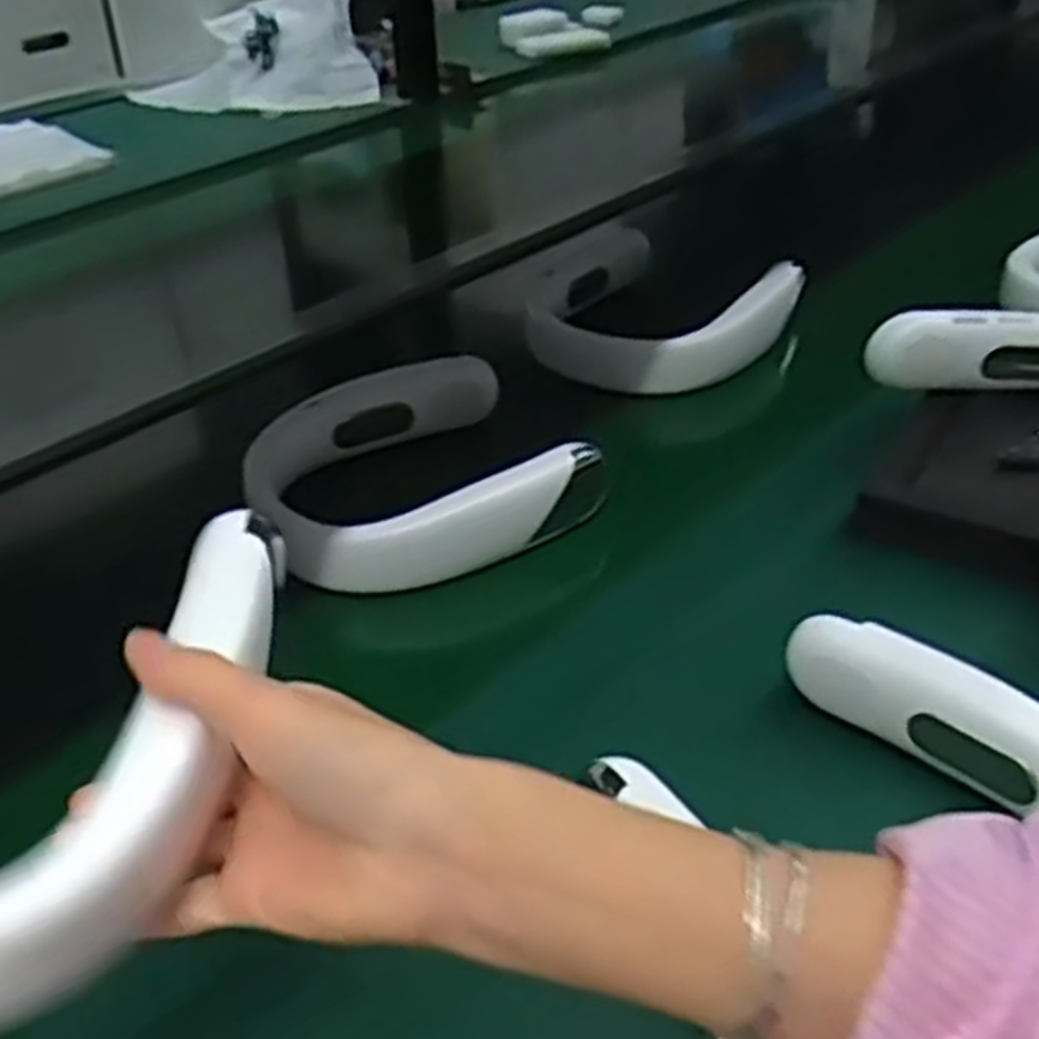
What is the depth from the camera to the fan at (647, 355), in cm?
88.0
